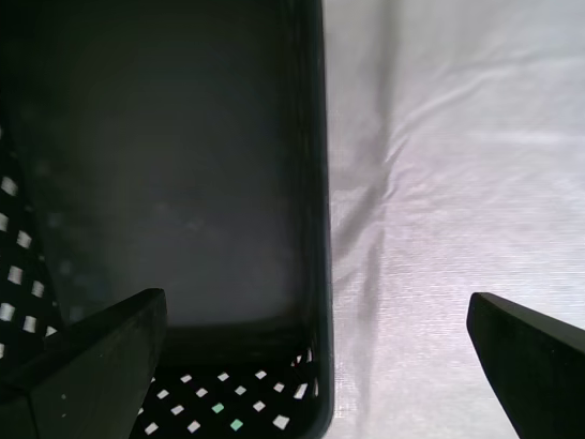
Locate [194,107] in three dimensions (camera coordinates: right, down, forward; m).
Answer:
(-0.041, -0.047, 0.174)

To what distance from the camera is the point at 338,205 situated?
189 mm

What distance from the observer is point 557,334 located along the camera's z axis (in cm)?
7.9

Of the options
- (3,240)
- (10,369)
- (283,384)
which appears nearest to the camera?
(10,369)

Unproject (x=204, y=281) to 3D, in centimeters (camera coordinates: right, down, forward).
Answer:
(-4.2, 3.0, 19.8)

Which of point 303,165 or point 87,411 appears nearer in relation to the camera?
point 87,411

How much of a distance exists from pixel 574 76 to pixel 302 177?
0.395 ft

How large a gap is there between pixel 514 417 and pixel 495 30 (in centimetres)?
14.7

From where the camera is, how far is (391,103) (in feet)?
0.577

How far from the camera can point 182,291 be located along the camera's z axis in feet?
0.655

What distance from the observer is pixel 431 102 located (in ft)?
0.579

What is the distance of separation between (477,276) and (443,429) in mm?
95

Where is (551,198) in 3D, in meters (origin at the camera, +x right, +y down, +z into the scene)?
(0.118, -0.010, 0.192)

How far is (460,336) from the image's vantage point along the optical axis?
21.3cm

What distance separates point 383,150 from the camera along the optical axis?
182 mm

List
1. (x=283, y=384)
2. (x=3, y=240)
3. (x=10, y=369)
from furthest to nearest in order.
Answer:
(x=283, y=384)
(x=3, y=240)
(x=10, y=369)

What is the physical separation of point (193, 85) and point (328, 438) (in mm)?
198

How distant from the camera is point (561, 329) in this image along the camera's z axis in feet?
0.269

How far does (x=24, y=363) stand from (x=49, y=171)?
14.1 cm

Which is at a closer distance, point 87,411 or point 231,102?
point 87,411

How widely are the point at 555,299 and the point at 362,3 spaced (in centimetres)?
16.8

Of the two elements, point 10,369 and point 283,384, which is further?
point 283,384

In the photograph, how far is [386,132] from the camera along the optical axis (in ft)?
0.589
